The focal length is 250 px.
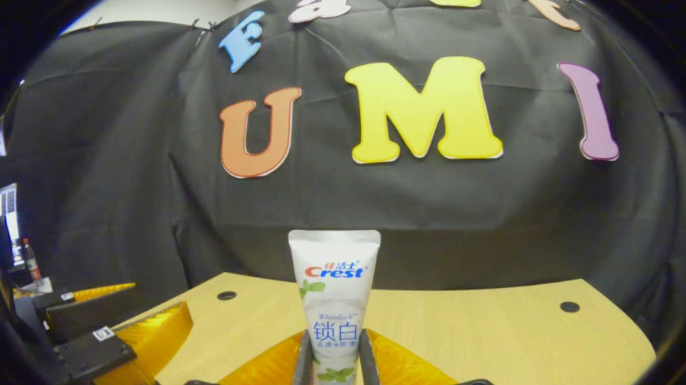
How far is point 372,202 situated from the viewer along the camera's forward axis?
1.929ft

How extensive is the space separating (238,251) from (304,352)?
70.7 centimetres

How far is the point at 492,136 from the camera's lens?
0.48m

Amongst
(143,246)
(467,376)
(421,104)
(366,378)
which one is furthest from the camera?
(143,246)

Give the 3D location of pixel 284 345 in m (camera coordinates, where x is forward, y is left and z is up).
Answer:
(0.107, 0.033, -0.094)

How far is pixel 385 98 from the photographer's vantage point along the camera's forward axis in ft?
1.91

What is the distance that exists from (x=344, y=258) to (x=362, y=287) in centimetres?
1.9

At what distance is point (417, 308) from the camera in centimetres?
47.9

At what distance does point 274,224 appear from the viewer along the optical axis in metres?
0.66

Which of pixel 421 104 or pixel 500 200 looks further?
pixel 421 104

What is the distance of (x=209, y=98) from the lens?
78.3 centimetres

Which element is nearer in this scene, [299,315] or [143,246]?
[299,315]

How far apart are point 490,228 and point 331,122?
1.634 feet

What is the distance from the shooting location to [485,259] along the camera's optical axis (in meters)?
0.50

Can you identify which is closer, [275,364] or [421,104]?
[275,364]

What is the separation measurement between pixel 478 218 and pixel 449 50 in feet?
1.67

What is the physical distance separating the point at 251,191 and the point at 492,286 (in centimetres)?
73.9

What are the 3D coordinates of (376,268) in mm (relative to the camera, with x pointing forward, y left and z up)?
(587, -86, -216)

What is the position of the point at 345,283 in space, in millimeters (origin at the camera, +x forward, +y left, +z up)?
(102, -1, -46)

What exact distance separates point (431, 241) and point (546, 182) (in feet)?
1.10

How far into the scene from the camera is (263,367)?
0.266 ft

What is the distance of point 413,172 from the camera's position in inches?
22.01

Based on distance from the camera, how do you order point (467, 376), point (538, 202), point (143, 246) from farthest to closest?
point (143, 246) → point (538, 202) → point (467, 376)
